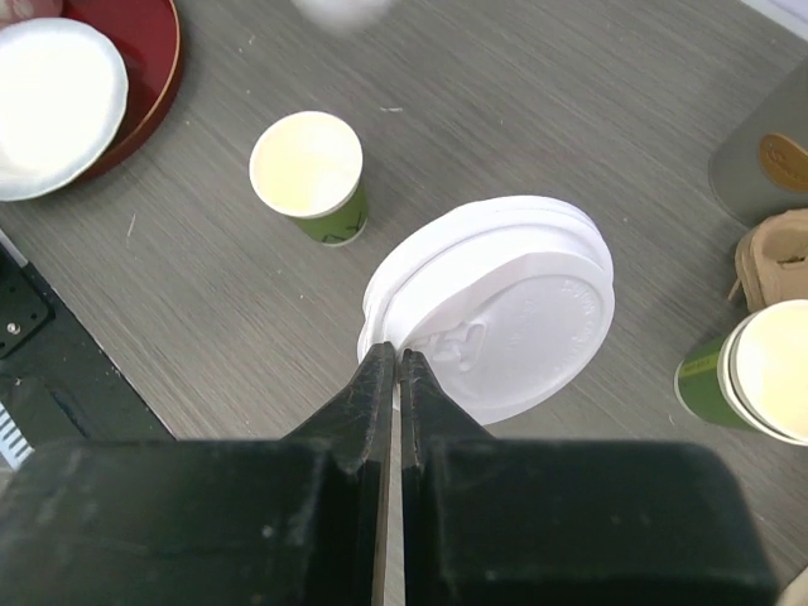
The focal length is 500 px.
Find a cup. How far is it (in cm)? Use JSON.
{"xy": [307, 157], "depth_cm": 38.3}
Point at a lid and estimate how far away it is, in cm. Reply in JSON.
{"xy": [498, 291], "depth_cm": 13.6}
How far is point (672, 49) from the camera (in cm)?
49.6
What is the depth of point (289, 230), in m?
0.488
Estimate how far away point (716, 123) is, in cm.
47.3
